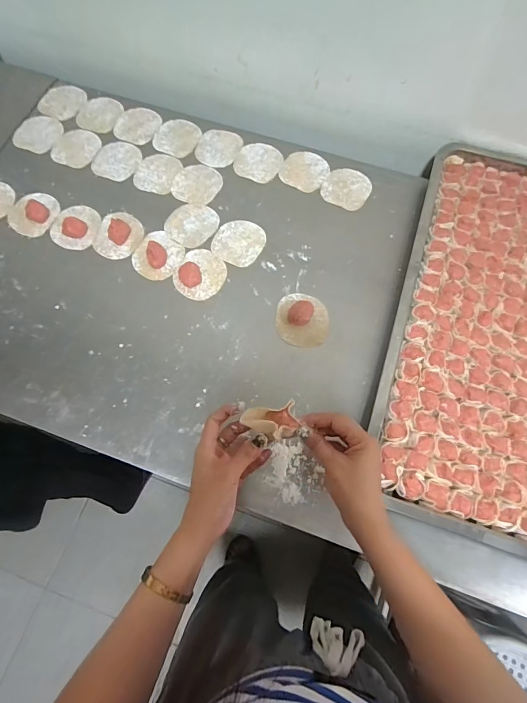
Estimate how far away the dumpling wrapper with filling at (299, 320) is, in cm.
56.9
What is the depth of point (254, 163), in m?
0.676
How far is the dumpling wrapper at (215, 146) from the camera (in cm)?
68.6
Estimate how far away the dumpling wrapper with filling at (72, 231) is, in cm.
62.5
